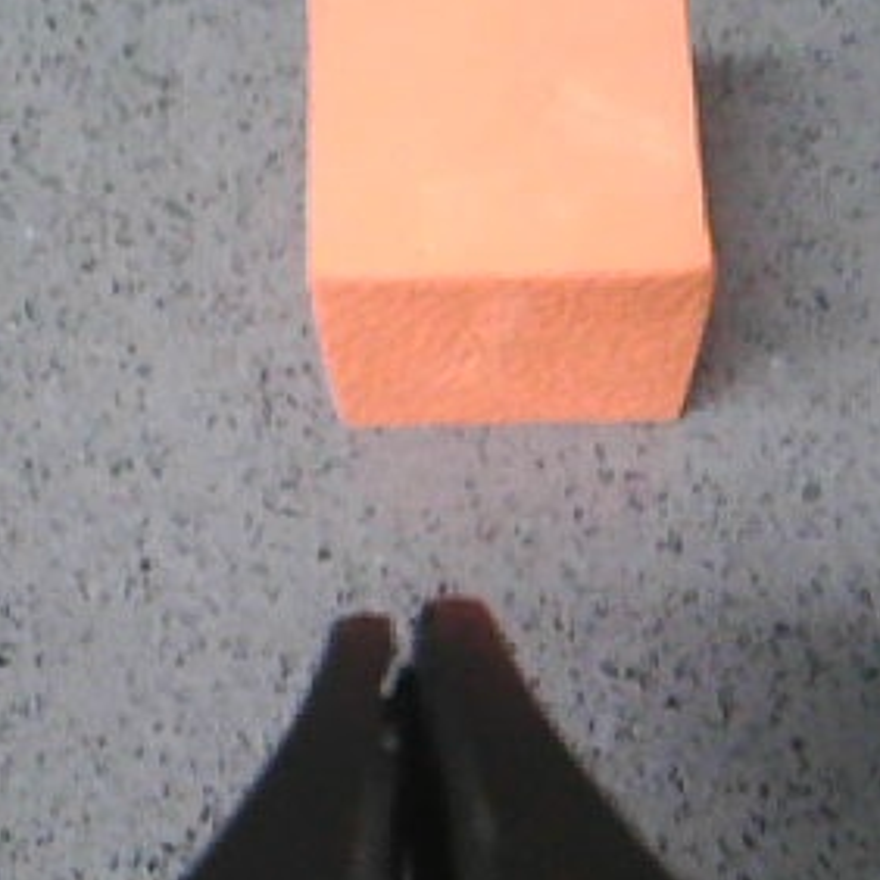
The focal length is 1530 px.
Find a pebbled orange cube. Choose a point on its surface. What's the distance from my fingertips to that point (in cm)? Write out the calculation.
Where the fingertips would meet: at (444, 728), depth ~ 11.7 cm
Pebbled orange cube: at (510, 188), depth ~ 22.2 cm
Forward = object depth - fingertip depth = 22.2 - 11.7 = 10.5 cm
Right of the fingertips ~ 1.2 cm
Down from the fingertips ~ -4.9 cm
Total distance = sqrt(forward**2 + right**2 + down**2) = sqrt(10.5**2 + 1.2**2 + (-4.9)**2) = 11.6 cm
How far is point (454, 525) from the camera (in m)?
0.262
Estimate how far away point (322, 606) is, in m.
0.256
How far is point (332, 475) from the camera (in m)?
0.267
